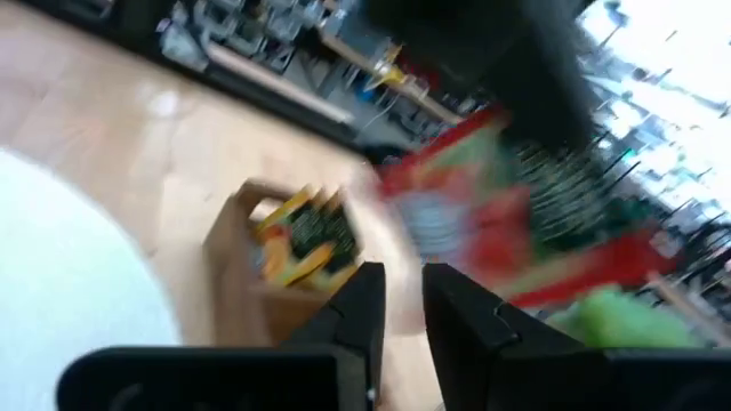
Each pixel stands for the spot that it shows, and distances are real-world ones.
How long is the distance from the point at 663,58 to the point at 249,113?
4607mm

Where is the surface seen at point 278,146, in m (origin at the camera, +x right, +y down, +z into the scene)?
(-0.114, -0.077, 0.467)

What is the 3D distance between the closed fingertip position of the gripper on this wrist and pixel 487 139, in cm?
4.9

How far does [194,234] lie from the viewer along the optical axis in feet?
0.91

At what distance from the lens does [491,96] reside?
0.11m

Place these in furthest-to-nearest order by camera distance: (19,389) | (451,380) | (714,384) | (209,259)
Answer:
(209,259), (19,389), (451,380), (714,384)

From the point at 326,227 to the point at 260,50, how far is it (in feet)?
6.04

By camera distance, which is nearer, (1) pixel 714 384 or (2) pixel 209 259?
(1) pixel 714 384

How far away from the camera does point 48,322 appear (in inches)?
7.01

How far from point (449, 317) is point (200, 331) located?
19.2 centimetres

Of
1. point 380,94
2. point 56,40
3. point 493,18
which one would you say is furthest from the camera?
point 380,94

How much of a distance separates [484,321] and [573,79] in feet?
0.24

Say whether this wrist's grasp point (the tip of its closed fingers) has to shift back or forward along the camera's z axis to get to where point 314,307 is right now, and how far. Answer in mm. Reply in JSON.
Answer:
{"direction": "forward", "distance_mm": 129}

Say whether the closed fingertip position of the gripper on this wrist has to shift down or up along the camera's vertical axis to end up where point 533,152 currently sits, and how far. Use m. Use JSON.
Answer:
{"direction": "up", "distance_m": 0.035}

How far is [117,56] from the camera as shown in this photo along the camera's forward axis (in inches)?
15.80

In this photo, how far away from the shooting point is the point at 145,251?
24.0 cm

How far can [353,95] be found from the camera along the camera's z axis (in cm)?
344.2

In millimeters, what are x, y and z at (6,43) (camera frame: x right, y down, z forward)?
(-307, -139, 312)

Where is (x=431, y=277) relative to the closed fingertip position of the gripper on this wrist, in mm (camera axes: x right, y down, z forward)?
(5, -1, -16)

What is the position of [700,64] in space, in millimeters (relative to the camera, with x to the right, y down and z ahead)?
(3131, -1348, 3450)

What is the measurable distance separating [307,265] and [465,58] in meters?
0.17

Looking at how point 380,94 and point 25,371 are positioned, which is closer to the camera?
point 25,371

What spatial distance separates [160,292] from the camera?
0.734ft

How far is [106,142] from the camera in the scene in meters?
0.29

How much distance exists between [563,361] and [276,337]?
216 mm

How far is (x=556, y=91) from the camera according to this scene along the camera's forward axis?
10.0 centimetres

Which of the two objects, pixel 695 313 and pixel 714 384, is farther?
pixel 695 313
